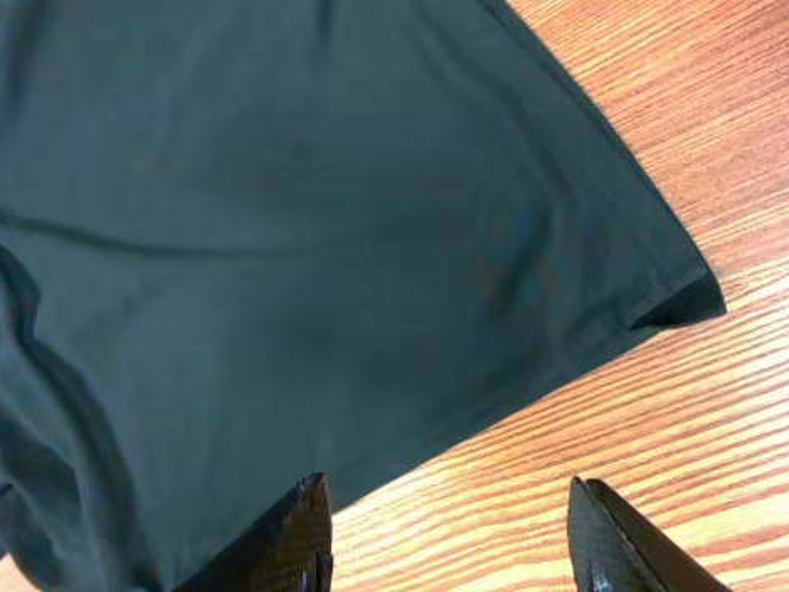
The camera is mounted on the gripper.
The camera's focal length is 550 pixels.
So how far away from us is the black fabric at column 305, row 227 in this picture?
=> 33.2cm
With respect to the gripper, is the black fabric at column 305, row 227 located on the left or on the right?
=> left
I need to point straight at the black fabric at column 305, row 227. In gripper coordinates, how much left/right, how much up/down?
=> left: 9.7cm, down: 2.6cm
